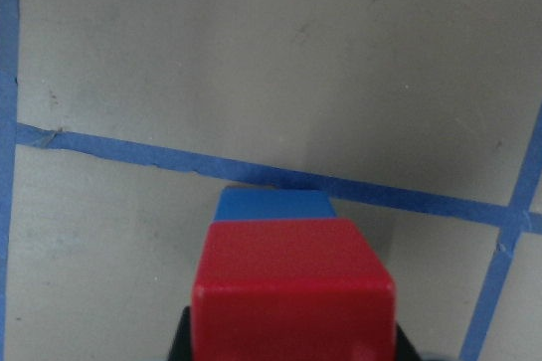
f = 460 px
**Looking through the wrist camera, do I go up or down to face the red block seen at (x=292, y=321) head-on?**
up

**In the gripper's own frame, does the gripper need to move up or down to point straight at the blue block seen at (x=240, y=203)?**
up

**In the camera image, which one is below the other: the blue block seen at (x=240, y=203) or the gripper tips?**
the gripper tips

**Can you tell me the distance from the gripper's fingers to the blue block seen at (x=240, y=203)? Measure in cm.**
5.4 cm

